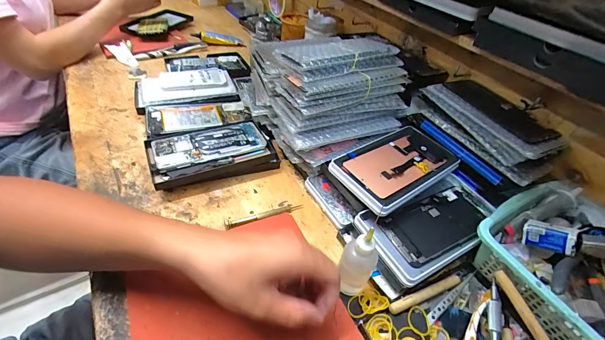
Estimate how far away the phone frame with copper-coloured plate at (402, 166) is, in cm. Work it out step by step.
Opposite edges: (328, 170), (459, 161)
True span parallel to the image plane: about 18.7 cm
Apparent span = sqrt((459 - 328)^2 + (170 - 161)^2) = 131 px
Focal length: about 290 px
Distance from the camera = focal length * true span / apparent span = 290 * 18.7 / 131 = 41.4 cm
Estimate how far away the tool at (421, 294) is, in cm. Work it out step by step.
Opposite edges: (389, 311), (460, 277)
True span parallel to the image plane: about 8.8 cm
Apparent span = sqrt((460 - 389)^2 + (311 - 277)^2) = 79 px
Distance from the camera = focal length * true span / apparent span = 290 * 8.8 / 79 = 32.3 cm
